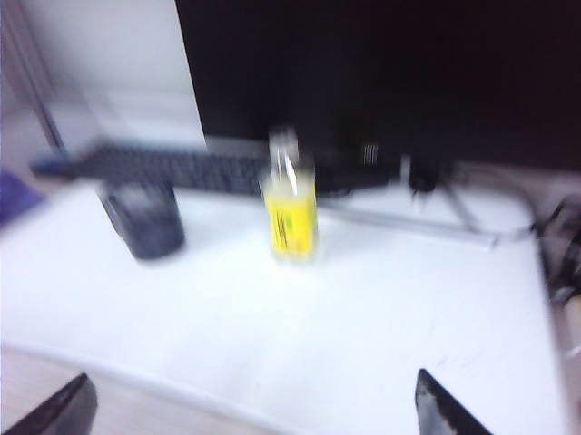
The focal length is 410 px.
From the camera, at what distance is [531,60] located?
425mm

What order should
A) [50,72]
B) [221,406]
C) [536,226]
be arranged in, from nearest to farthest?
[221,406] < [536,226] < [50,72]

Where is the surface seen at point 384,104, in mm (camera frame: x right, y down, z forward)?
(111, -140, 517)

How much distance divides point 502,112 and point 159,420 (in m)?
0.47

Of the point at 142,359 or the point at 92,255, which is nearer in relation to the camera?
the point at 142,359

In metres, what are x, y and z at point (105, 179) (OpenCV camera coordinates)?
(-0.324, -0.062, 0.708)

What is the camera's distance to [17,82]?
0.80 meters

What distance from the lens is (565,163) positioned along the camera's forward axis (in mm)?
471

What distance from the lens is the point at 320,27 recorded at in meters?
0.49

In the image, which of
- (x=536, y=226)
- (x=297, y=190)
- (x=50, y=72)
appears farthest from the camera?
(x=50, y=72)

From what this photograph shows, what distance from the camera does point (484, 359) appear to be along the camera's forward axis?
381 millimetres

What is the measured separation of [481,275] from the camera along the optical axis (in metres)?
0.47

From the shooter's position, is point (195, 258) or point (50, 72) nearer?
point (195, 258)

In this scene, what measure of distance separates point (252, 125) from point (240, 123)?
0.02 meters

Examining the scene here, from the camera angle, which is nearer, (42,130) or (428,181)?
(428,181)

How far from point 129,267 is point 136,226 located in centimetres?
5.9

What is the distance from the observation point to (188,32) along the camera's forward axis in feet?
1.87

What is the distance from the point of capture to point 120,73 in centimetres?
78.1

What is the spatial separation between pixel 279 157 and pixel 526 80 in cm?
27.4

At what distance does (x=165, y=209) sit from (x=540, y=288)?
434 millimetres

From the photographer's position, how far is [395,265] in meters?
0.49

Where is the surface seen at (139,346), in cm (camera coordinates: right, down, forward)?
(-15.9, 13.3, 42.2)

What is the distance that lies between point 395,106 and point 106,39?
1.810 feet
